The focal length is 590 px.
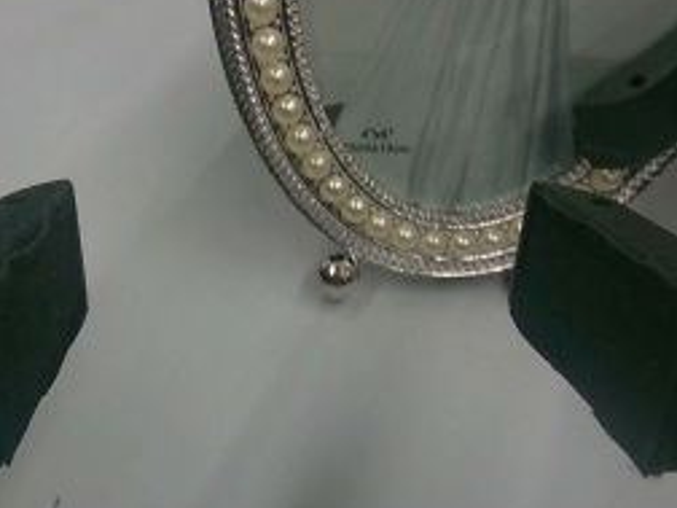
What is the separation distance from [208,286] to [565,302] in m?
0.10

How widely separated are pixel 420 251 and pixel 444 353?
2.9 centimetres

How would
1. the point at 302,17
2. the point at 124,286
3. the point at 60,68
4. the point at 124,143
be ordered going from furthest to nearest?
the point at 60,68 → the point at 124,143 → the point at 124,286 → the point at 302,17

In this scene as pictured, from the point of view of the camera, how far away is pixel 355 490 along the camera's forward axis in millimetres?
138

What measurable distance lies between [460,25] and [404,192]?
4.1 cm

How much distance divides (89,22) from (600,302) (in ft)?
0.78

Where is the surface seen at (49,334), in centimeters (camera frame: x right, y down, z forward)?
(-4.3, 1.2, 8.3)

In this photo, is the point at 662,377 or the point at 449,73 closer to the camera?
the point at 662,377

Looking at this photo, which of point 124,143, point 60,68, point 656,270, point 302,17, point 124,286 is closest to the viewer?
point 656,270

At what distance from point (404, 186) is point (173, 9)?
0.16 meters

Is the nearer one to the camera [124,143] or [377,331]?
[377,331]

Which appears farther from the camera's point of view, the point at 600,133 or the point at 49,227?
the point at 600,133

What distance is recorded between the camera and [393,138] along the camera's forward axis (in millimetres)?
145

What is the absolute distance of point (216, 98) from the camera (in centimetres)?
21.7

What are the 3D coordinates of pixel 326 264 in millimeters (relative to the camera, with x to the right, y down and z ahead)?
(-4, 3, 164)

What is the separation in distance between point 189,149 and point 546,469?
0.14m

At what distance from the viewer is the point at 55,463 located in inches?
5.21

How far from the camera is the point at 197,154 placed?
198 millimetres

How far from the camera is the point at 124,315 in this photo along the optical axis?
158 millimetres

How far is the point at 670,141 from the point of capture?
143mm

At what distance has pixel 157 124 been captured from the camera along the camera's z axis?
205mm

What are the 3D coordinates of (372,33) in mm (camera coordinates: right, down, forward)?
(7, -50, 133)

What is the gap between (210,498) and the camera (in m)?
0.13
